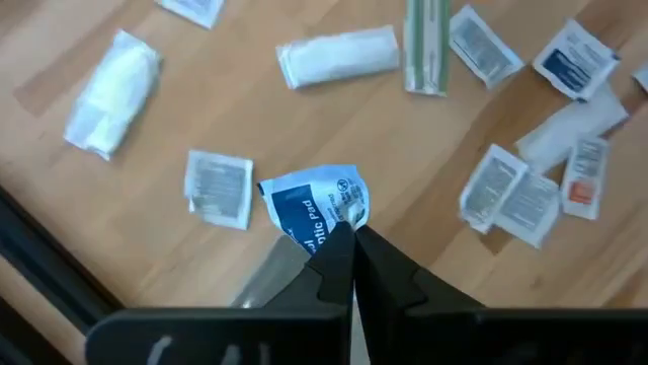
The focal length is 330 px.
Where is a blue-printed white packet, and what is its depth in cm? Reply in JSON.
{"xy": [577, 62], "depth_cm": 25.5}
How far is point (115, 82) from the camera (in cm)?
23.8
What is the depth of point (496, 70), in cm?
25.2
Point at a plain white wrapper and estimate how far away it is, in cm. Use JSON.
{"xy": [111, 100], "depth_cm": 23.8}
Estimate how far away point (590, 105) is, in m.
0.255
